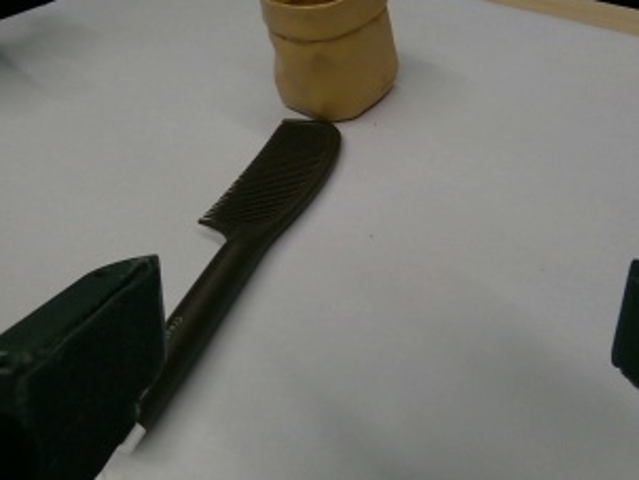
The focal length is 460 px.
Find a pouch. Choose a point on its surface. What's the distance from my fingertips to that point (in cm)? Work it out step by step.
Where the fingertips would meet: pixel (378, 261), depth ≈ 11.2 cm
Pouch: pixel (329, 47), depth ≈ 26.7 cm
Ahead = object depth - fingertip depth = 26.7 - 11.2 = 15.5 cm
Right of the fingertips ≈ -1.6 cm
Down from the fingertips ≈ -11.5 cm
Total distance = sqrt(ahead^2 + right^2 + down^2) = sqrt(15.5^2 + (-1.6)^2 + (-11.5)^2) = 19.4 cm
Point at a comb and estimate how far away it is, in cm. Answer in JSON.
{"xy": [244, 229], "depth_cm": 23.7}
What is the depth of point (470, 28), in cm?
37.7
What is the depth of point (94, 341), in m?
0.066
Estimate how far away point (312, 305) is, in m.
0.213
